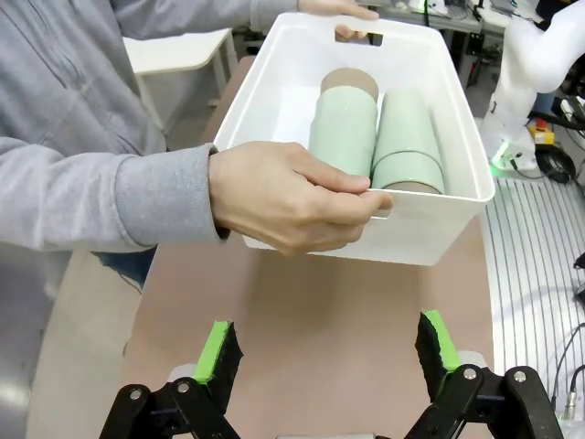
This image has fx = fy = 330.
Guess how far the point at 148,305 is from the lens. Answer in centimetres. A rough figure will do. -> 52 cm.
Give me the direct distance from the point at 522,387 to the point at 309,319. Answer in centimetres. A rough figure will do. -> I'd say 44 cm.
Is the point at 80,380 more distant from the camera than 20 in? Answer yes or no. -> Yes
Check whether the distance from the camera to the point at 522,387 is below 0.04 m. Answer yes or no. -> No
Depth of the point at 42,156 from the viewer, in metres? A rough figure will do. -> The depth is 0.27 m.
